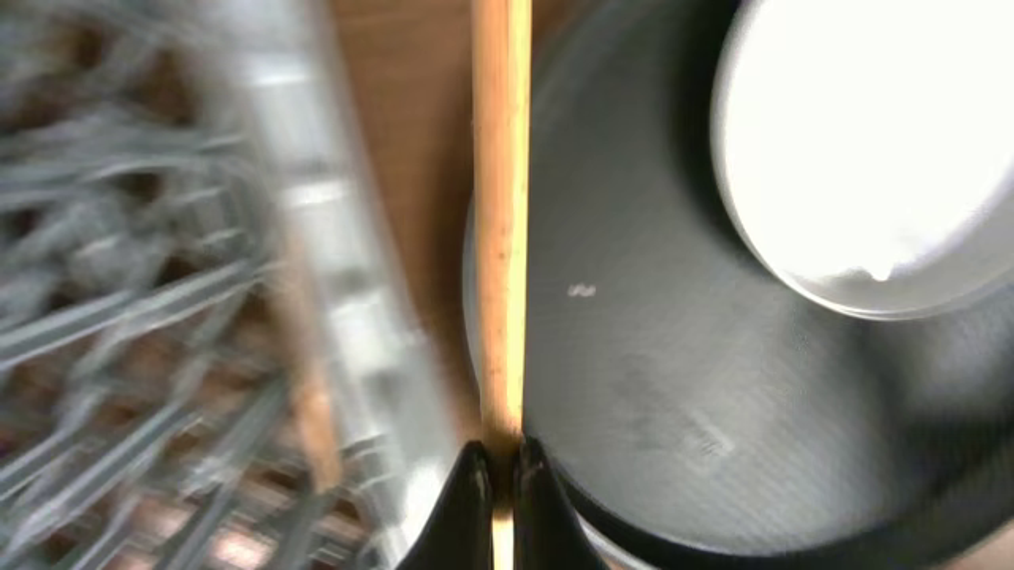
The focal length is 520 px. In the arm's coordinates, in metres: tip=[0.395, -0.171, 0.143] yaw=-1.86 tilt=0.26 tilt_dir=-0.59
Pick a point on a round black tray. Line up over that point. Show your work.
Round black tray: pixel (666, 395)
Going straight down, the gripper lands at: (503, 467)
Gap right in the picture ≈ 0.095 m
Gap up in the picture ≈ -0.056 m, after correcting for the viewing angle (in raw pixels, the point is above the landing spot)
Picture right, in the arm's axes = (cos(yaw), sin(yaw)) = (cos(-1.86), sin(-1.86)) = (-0.285, -0.958)
Picture up, in the arm's axes = (-sin(yaw), cos(yaw)) = (0.958, -0.285)
Move = gap right * picture right + gap up * picture up = 0.095 * (-0.285, -0.958) + (-0.056) * (0.958, -0.285) = (-0.081, -0.075) m
Target = tip + move = (0.395, -0.171) + (-0.081, -0.075) = (0.314, -0.246) m
Distance to move = sqrt((-0.081)^2 + (-0.075)^2) = 0.110 m
Lined up before the move (within 0.02 m)? 0.110 >= 0.02, so no
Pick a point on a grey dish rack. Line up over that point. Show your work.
Grey dish rack: pixel (143, 317)
Going straight down, the gripper lands at: (503, 467)
Gap right in the picture ≈ -0.150 m
Gap up in the picture ≈ -0.010 m, after correcting for the viewing angle (in raw pixels, the point is above the landing spot)
Picture right, in the arm's axes = (cos(yaw), sin(yaw)) = (cos(-1.86), sin(-1.86)) = (-0.285, -0.958)
Picture up, in the arm's axes = (-sin(yaw), cos(yaw)) = (0.958, -0.285)
Move = gap right * picture right + gap up * picture up = -0.150 * (-0.285, -0.958) + (-0.010) * (0.958, -0.285) = (0.033, 0.147) m
Target = tip + move = (0.395, -0.171) + (0.033, 0.147) = (0.428, -0.024) m
Distance to move = sqrt(0.033^2 + 0.147^2) = 0.151 m
Lined up before the move (within 0.02 m)? 0.151 >= 0.02, so no
